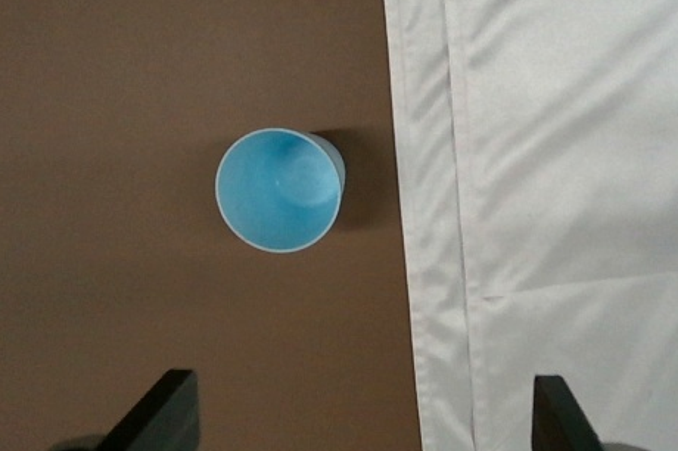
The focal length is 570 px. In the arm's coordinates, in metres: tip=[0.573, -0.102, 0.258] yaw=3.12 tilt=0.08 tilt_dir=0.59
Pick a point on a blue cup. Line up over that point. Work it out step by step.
Blue cup: at (282, 177)
Spot straight below the gripper: (411, 221)
Offset right in the picture: about -0.096 m
Offset up in the picture: about 0.034 m
Picture right, in the arm's axes = (cos(yaw), sin(yaw)) = (cos(3.12), sin(3.12)) = (-1.000, 0.022)
Picture up, in the arm's axes = (-sin(yaw), cos(yaw)) = (-0.022, -1.000)
Move = offset right * picture right + offset up * picture up = -0.096 * (-1.000, 0.022) + 0.034 * (-0.022, -1.000) = (0.095, -0.036) m
New position = tip + move = (0.573, -0.102) + (0.095, -0.036) = (0.668, -0.138) m
Length of the move = sqrt(0.095^2 + (-0.036)^2) = 0.102 m
Lined up before moving (within 0.02 m)? 0.102 >= 0.02, so no
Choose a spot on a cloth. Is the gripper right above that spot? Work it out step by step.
Cloth: at (628, 8)
Spot straight below the gripper: (411, 221)
Offset right in the picture: about 0.152 m
Offset up in the picture: about 0.150 m
Picture right, in the arm's axes = (cos(yaw), sin(yaw)) = (cos(3.12), sin(3.12)) = (-1.000, 0.022)
Picture up, in the arm's axes = (-sin(yaw), cos(yaw)) = (-0.022, -1.000)
Move = offset right * picture right + offset up * picture up = 0.152 * (-1.000, 0.022) + 0.150 * (-0.022, -1.000) = (-0.155, -0.147) m
New position = tip + move = (0.573, -0.102) + (-0.155, -0.147) = (0.418, -0.249) m
Length of the move = sqrt((-0.155)^2 + (-0.147)^2) = 0.214 m
Lined up (within 0.02 m)? 0.214 >= 0.02, so no
